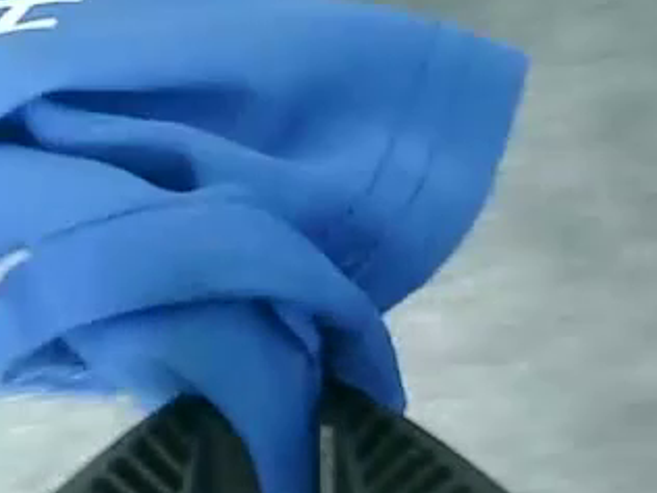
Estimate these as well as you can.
the surface at <626, 327> distance to camera: 251 millimetres
camera-to-surface at <545, 213> distance: 252 millimetres
the surface at <518, 381> depth (from camera): 256 millimetres
depth at the surface at <100, 423>: 270 millimetres
spatial distance the surface at <626, 327> to the surface at <535, 483>: 49 millimetres
viewer distance to the surface at <437, 479>: 108 millimetres
the surface at <100, 423> → the surface at <518, 381> length: 119 millimetres
